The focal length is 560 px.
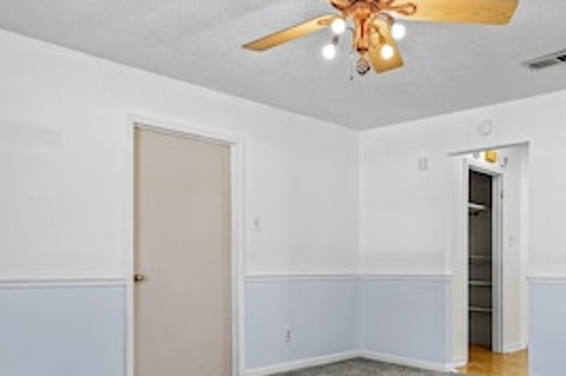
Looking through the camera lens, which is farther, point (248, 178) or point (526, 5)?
point (248, 178)

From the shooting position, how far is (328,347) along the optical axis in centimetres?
544

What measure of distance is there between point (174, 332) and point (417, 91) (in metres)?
2.78

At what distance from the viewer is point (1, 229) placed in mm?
3638

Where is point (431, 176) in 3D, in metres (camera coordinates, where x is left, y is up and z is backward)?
(-1.47, 0.09, -5.39)

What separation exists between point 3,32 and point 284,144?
7.86ft

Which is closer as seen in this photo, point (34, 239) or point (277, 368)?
point (34, 239)

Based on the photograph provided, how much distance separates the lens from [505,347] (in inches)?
230

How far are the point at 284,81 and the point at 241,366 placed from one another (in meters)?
2.39

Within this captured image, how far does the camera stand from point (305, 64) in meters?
4.13

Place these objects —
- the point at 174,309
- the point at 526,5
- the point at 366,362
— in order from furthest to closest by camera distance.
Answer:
the point at 366,362 > the point at 174,309 > the point at 526,5

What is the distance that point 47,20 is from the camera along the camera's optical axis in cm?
358

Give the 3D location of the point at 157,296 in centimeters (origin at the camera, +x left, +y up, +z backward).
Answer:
(95, -87, -439)

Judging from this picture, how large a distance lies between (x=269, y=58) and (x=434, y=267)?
8.38 feet

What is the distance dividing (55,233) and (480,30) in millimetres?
2999

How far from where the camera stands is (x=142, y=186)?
14.5 ft

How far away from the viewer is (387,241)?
5670 mm

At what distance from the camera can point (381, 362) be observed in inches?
213

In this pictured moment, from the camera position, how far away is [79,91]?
13.4ft

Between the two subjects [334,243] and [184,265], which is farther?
[334,243]

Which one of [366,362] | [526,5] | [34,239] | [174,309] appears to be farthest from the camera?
[366,362]

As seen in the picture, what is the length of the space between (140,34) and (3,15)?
0.75 m

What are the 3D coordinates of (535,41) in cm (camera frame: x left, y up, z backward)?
(-162, 91, -358)
